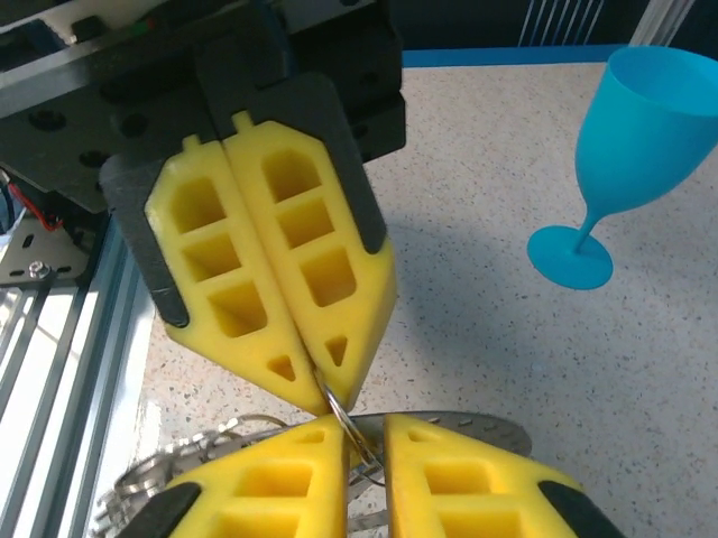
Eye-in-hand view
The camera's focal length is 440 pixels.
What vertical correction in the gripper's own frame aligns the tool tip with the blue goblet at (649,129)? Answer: The gripper should go 3.6 cm up.
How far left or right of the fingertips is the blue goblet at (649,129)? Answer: 16.5 cm right or so.
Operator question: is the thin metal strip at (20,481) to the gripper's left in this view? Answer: Yes.
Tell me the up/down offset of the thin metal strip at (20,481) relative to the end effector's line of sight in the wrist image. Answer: Move 15.5 cm down.
